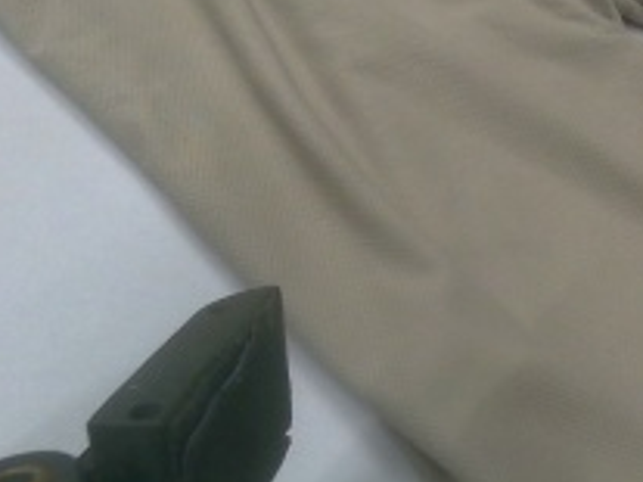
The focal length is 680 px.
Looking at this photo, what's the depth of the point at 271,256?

6.5 inches

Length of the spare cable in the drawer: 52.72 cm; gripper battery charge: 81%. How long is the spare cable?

The spare cable is 52.72 cm long.

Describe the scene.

A piece of tan or beige fabric with some folds lies across a pale, whitish surface. A dark gripper finger reaches in from the lower left, close to the edge of the fabric. The view is a slightly blurry close-up.

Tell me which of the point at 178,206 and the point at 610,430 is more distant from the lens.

the point at 178,206

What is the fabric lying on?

A pale, whitish surface.

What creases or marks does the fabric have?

Soft diagonal folds and wrinkles.

